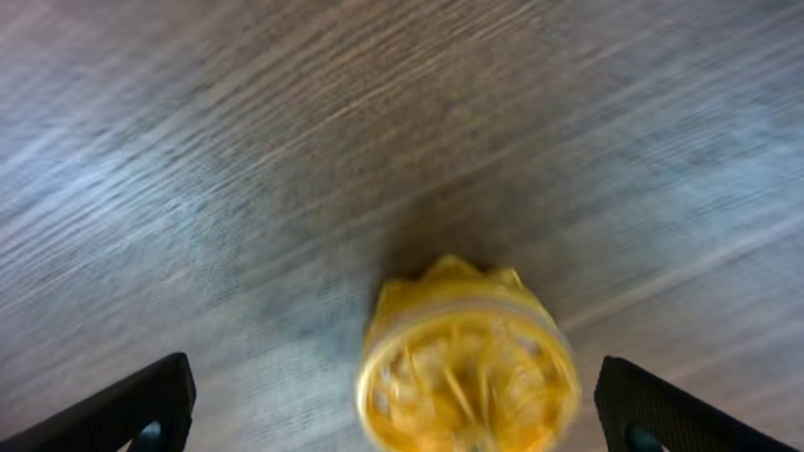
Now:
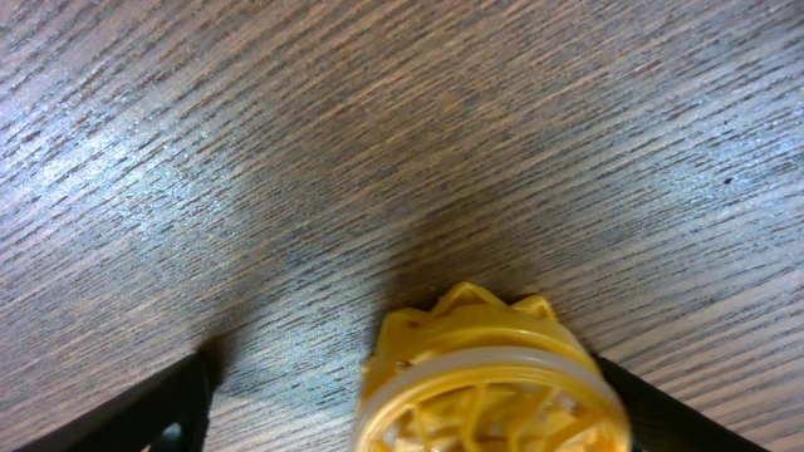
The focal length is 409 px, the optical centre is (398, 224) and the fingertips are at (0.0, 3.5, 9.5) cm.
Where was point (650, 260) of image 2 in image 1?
[597, 239]
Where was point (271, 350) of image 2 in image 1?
[282, 315]
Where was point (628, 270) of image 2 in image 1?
[579, 247]
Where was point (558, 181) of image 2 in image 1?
[518, 172]
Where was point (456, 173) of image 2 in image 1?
[436, 165]
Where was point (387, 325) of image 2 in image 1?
[383, 296]
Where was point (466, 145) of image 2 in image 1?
[444, 142]
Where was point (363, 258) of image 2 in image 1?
[362, 235]
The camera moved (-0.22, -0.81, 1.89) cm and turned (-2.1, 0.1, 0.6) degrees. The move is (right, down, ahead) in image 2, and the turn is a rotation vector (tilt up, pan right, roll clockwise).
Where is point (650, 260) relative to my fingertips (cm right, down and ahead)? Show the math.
Match in image 1: (597, 239)
Lens distortion: small
Without the rotation = (597, 239) rotated by (2.1, -0.1, -0.6) degrees = (596, 222)
Disparity in x = 596 - 650 = -54 px
Pixels from centre = 596 - 398 = 198 px
Depth = (focal length × move right - pixels from centre × move ahead) / disparity = (409 × (-0.22) - 198 × 1.89) / (-54) = (-89.98 - 374.22) / (-54) = -464.2 / (-54) = 8.6 cm
Right of the camera = (x - centre x) × depth / focal length = (650 - 398) × 8.6 / 409 = 5.3 cm
Down from the camera = (y - centre y) × depth / focal length = (260 - 224) × 8.6 / 409 = 0.8 cm
Offset = (right, down, depth) - fingertips = (5.3, 0.8, 8.6) - (0.0, 3.5, 9.5) = (5.3, -2.7, -0.9) cm
Between the fingers? no
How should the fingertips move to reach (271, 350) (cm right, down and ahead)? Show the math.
Match in image 1: (282, 315)
Lens distortion: small
Without the rotation = (282, 315) rotated by (2.1, -0.1, -0.6) degrees = (283, 301)
Disparity in y = 301 - 350 = -49 px
Pixels from centre = 301 - 224 = 77 px
Depth = (focal length × move down - pixels from centre × move ahead) / disparity = (409 × (-0.81) - 77 × 1.89) / (-49) = (-331.29 - 145.53) / (-49) = -476.82 / (-49) = 9.7 cm
Right of the camera = (x - centre x) × depth / focal length = (271 - 398) × 9.7 / 409 = -3.0 cm
Down from the camera = (y - centre y) × depth / focal length = (350 - 224) × 9.7 / 409 = 3.0 cm
Offset = (right, down, depth) - fingertips = (-3.0, 3.0, 9.7) - (0.0, 3.5, 9.5) = (-3.0, -0.5, 0.2) cm
Between the fingers? maybe
